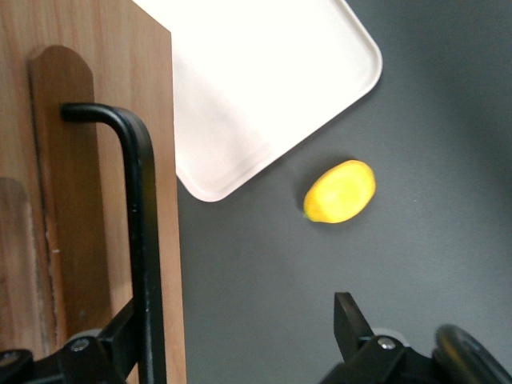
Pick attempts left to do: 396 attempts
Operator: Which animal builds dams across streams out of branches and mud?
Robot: Beavers build dams out of branches and mud.
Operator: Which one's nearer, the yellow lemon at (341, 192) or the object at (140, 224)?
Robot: It's the object at (140, 224).
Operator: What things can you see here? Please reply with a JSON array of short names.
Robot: ["yellow lemon", "white tray", "wooden panel", "curved black bar", "black gripper parts"]
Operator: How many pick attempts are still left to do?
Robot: 396 attempts
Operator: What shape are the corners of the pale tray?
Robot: The tray's visible corners are rounded.
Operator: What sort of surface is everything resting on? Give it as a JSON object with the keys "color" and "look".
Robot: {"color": "grey", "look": "smooth and plain"}
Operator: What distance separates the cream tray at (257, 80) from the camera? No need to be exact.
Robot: 36cm.
